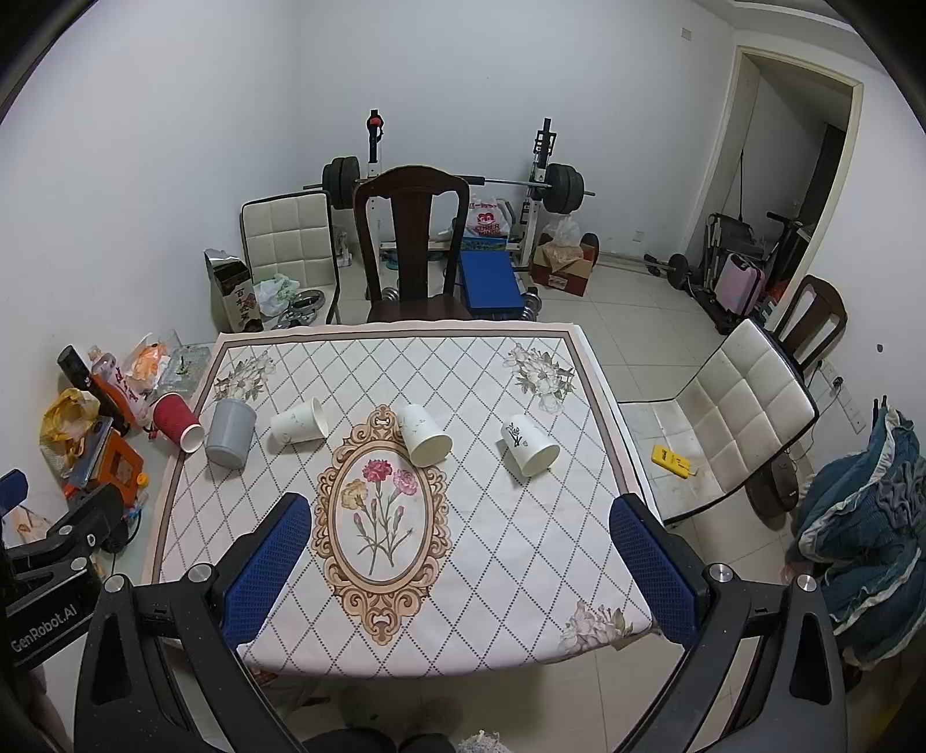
<question>If we moved the grey cup seen at <232, 419> instead of the camera, which way sideways would it need to go to be horizontally centred in the photo?</question>
<answer>right</answer>
<question>In camera terms, the target is the white paper cup seen at <429, 445>: what left/right, up/down and forward/back move should the grey cup seen at <232, 419> make to get there? Answer in cm. Count left and up and forward as positive.</question>
<answer>(-33.9, -3.5, 2.2)</answer>
<question>Is the 3 cm finger gap wide enough to fit the white paper cup seen at <429, 445>?</question>
<answer>no</answer>
